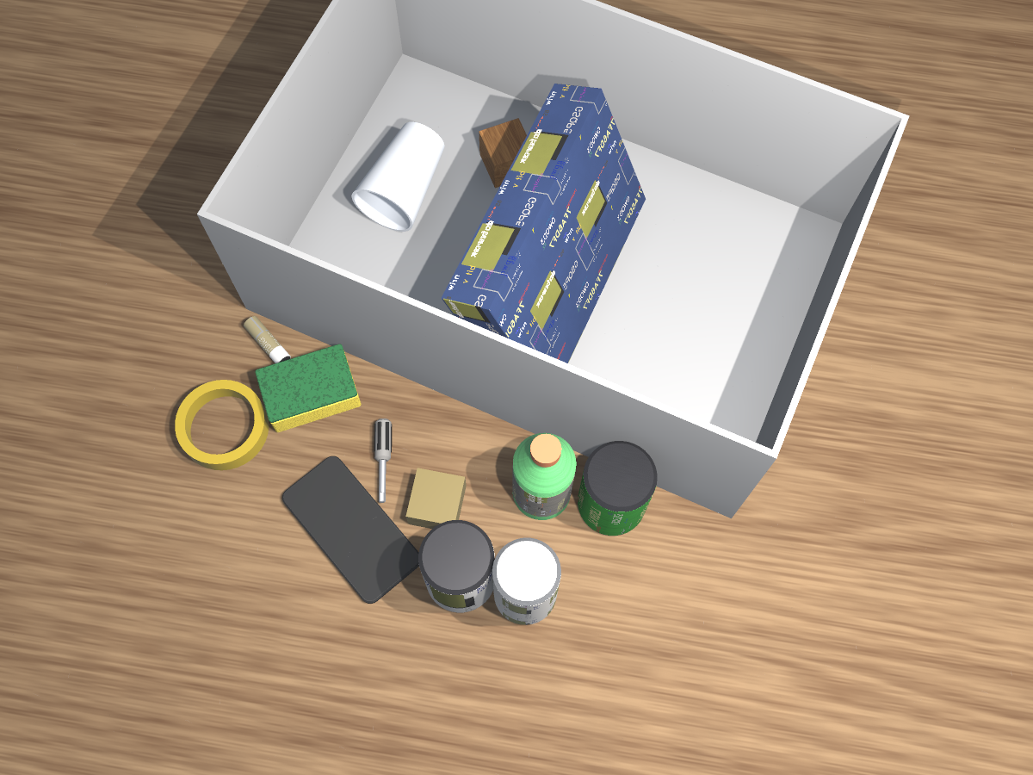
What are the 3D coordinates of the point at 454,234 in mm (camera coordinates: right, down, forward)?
(-74, -182, 1331)

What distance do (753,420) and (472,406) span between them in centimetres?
31.5

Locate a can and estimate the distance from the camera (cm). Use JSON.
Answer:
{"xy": [616, 487], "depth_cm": 111.0}

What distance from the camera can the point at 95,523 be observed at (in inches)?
47.52

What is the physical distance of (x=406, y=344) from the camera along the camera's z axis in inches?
45.84

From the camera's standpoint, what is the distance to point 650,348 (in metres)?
1.280

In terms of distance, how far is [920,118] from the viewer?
4.580 ft

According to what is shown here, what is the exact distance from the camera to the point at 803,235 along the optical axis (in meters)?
1.333

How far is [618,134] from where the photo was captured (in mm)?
1228

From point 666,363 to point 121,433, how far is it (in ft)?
2.019

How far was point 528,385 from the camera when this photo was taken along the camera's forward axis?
1117 millimetres

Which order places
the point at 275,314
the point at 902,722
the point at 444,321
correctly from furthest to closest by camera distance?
1. the point at 275,314
2. the point at 902,722
3. the point at 444,321

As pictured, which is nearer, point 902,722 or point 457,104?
point 902,722

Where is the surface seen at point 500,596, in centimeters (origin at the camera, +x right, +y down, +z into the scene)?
(-1.5, 20.1, 107.7)

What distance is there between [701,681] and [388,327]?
19.09 inches

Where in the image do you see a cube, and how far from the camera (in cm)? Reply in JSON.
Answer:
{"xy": [500, 148], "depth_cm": 131.4}

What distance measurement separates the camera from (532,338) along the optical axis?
1.167 meters

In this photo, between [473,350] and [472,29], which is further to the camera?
[472,29]

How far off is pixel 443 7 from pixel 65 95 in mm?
496
